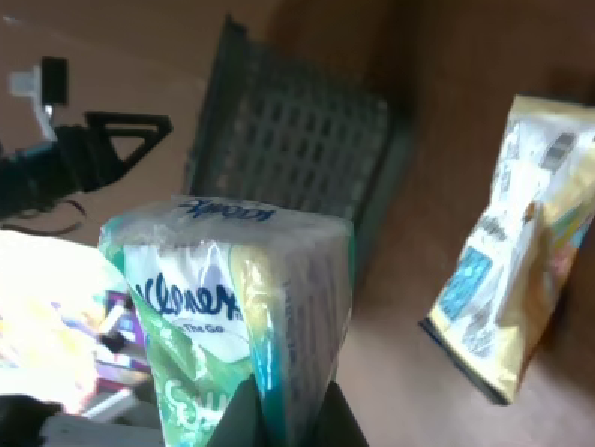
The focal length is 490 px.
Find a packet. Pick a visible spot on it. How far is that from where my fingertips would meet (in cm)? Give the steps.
Where the fingertips would meet: at (285, 406), depth ≈ 9.5 cm
Packet: at (568, 146), depth ≈ 31.8 cm
Ahead = object depth - fingertip depth = 31.8 - 9.5 = 22.3 cm
Right of the fingertips ≈ 18.6 cm
Down from the fingertips ≈ -8.8 cm
Total distance = sqrt(ahead^2 + right^2 + down^2) = sqrt(22.3^2 + 18.6^2 + (-8.8)^2) = 30.3 cm
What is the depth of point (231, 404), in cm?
8.1
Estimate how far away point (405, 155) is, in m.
0.682
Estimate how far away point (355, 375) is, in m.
0.673
